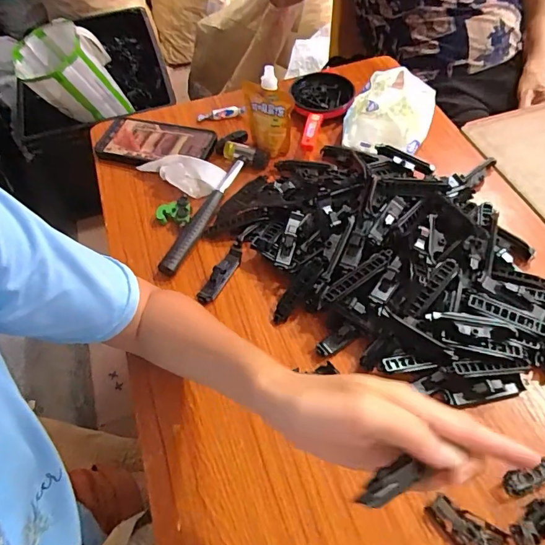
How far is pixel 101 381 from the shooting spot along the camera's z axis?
1091mm

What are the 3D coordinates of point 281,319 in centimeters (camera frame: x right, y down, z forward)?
(0.9, 5.0, 47.0)

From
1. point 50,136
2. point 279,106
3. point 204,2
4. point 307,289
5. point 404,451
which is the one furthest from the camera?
point 204,2

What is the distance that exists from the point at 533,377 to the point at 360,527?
216 millimetres

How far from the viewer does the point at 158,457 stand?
1.308 ft

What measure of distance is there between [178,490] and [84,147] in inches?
44.21

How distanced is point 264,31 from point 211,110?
837 millimetres

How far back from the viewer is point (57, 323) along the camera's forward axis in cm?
34.2

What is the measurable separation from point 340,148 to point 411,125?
0.10 metres

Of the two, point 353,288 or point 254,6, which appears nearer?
point 353,288

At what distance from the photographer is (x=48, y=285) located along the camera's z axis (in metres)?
0.32

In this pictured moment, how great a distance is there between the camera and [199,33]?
1496 mm

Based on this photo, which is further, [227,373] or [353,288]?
[353,288]

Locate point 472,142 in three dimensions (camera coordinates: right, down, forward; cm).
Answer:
(27.7, -18.1, 62.0)

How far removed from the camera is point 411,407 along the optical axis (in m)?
0.23

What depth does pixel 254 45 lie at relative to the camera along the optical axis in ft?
4.43

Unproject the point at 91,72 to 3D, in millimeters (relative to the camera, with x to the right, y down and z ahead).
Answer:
(-455, -503, 1124)

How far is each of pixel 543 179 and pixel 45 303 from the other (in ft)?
1.92

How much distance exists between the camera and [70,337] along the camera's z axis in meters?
0.36

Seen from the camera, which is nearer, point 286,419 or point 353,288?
point 286,419

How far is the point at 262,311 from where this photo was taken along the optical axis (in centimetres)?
48.2

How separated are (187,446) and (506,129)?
1.944 ft

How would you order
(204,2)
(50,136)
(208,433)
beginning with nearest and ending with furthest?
(208,433)
(50,136)
(204,2)
